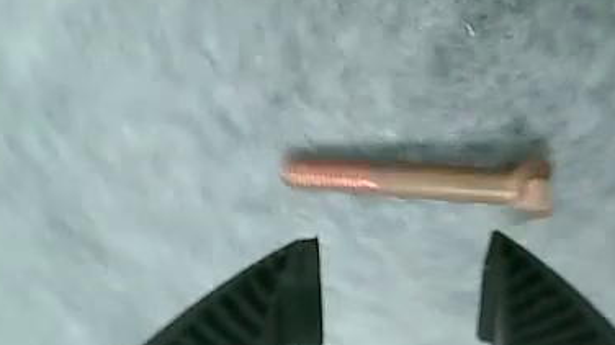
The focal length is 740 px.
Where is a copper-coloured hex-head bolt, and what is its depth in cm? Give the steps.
Pixel: (524, 187)
Endpoints: (290, 186), (550, 188)
Size in pixels = sqrt((550 - 290)**2 + (188 - 186)**2) = 260 px
True size ~ 7.5 cm
Depth = focal length * true size / size in pixels = 740 * 7.5 / 260 = 21.3 cm
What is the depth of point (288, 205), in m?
0.22
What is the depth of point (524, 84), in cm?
20.1
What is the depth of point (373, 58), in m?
0.21
